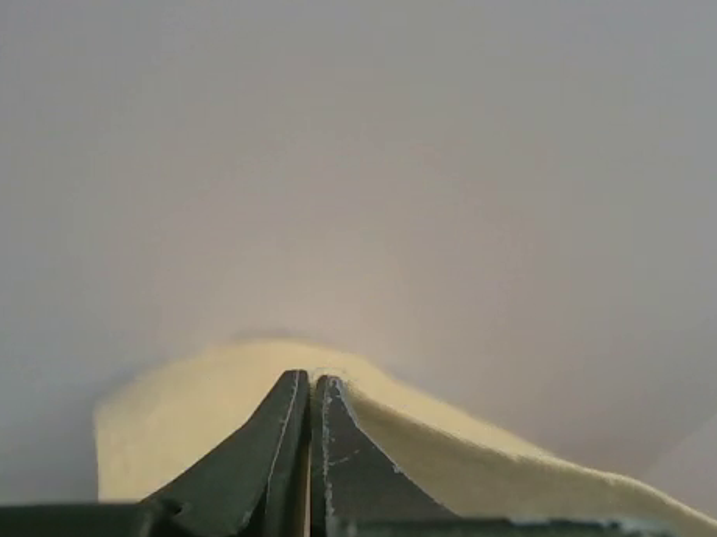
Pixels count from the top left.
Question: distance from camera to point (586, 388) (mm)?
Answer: Close to 750mm.

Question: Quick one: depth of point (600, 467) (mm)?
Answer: I'd estimate 914mm.

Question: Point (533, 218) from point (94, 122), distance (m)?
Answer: Roughly 0.360m in a straight line.

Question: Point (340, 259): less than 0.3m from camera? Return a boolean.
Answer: false

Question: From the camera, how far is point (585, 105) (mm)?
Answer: Looks like 477mm.

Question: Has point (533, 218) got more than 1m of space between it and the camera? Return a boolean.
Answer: false

